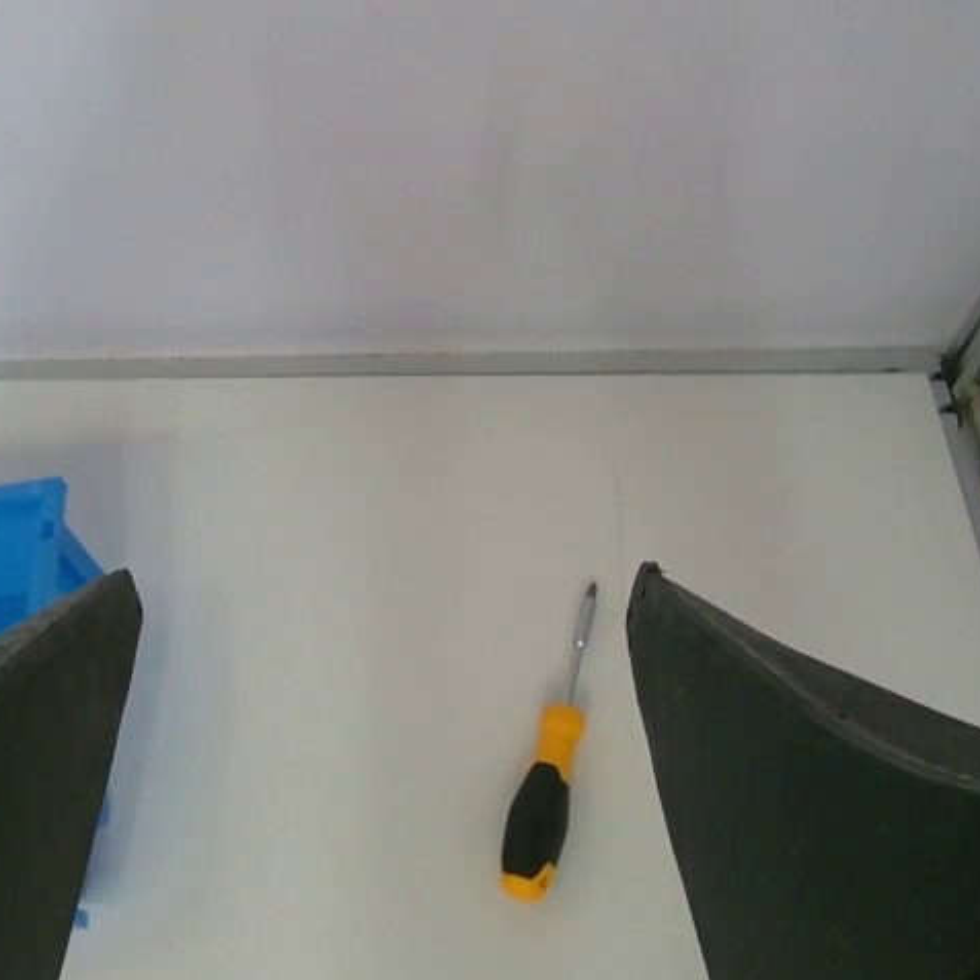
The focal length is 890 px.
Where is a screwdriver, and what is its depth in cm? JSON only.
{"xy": [537, 826], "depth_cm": 46.8}
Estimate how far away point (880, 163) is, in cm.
51.7
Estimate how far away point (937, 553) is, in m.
0.552
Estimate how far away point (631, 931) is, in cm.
46.4
